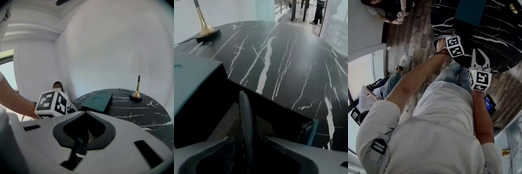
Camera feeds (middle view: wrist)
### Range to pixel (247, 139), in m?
0.079 m

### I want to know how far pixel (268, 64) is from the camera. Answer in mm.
238 mm

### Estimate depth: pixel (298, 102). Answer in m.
0.173 m

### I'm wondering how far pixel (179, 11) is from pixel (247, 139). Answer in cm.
69.4 cm

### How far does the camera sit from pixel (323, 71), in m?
0.220 m

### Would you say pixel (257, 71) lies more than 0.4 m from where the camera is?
No

